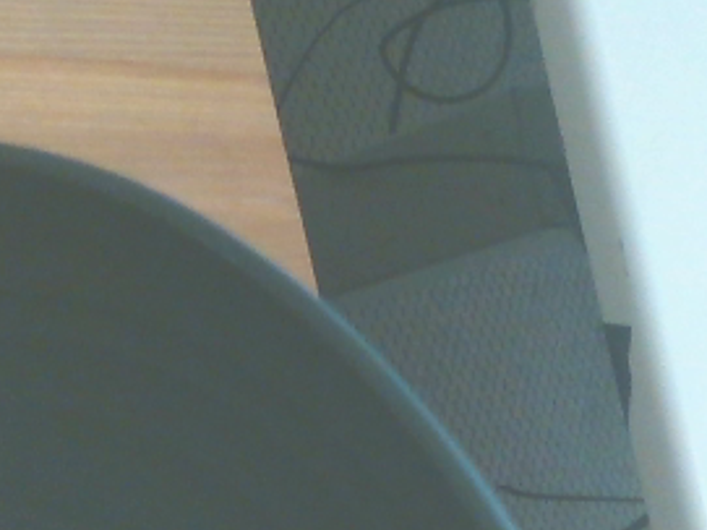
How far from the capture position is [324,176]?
0.830 meters

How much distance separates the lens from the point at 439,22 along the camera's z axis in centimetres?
183.5

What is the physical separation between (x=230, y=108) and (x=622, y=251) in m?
0.173

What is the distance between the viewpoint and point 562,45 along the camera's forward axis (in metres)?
0.577

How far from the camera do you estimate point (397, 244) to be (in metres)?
0.810

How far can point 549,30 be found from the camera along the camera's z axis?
58.0 cm

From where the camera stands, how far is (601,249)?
0.567 meters

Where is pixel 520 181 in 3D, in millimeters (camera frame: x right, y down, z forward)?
(80, -40, 759)

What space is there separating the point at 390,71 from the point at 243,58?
127.2 centimetres

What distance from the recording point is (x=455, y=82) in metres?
1.829

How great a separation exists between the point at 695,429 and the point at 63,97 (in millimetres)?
266

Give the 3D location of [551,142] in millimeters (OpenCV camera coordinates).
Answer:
(94, -58, 754)

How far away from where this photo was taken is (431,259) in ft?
2.635

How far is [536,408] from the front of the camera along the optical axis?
1470 mm

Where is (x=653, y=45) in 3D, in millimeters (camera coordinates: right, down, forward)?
(113, -83, 604)
